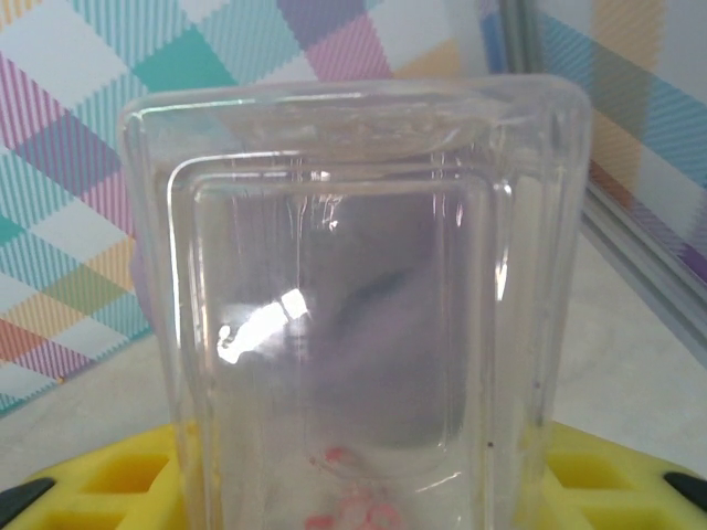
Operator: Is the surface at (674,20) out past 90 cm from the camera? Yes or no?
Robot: No
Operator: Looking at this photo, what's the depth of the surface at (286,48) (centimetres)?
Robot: 50.2 cm
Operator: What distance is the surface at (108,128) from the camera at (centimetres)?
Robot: 51.0 cm
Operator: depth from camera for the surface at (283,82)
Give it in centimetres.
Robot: 53.0 cm
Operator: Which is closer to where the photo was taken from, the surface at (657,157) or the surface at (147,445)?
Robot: The surface at (147,445)
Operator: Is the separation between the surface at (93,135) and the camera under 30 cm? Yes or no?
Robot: No
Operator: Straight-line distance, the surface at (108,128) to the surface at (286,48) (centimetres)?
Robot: 23.1 cm
